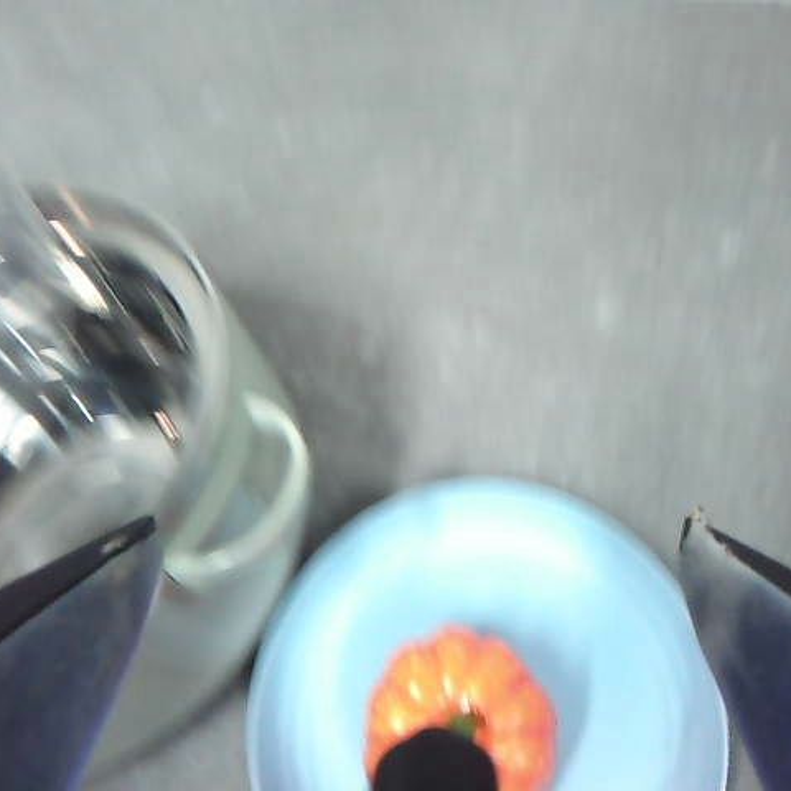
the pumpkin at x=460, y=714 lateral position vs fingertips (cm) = 1.4 to the right
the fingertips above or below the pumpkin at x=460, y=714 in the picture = above
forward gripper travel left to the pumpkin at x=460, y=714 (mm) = 101
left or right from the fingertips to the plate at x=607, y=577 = right
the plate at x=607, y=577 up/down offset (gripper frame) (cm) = 13.4 down
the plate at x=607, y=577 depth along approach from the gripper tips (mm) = 178
